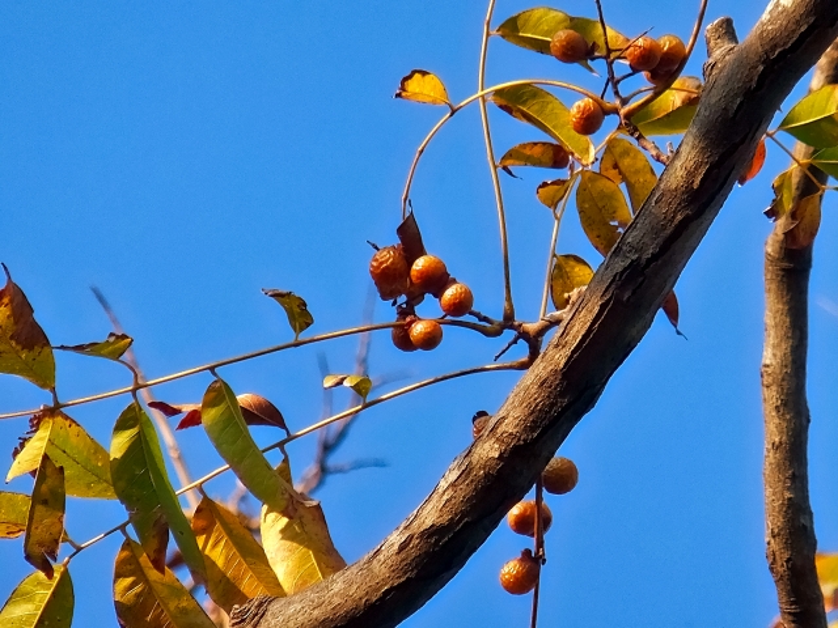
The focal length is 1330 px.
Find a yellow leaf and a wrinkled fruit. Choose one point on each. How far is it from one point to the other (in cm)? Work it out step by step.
Yellow leaf: pixel (45, 517), depth ≈ 61.0 cm
Wrinkled fruit: pixel (389, 271), depth ≈ 73.2 cm
Offset in the image plane ≈ 19.4 cm
Depth offset = 73.2 - 61.0 = 12.2 cm
Total distance = √(offset in the image plane² + depth offset²) = √(19.4² + 12.2²) = 22.9 cm
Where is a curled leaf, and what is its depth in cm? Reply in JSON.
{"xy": [545, 117], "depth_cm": 76.3}
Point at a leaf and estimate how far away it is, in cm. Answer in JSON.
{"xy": [149, 491], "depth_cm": 63.2}
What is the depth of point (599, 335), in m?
0.616
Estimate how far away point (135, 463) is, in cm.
63.7
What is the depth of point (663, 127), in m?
0.748
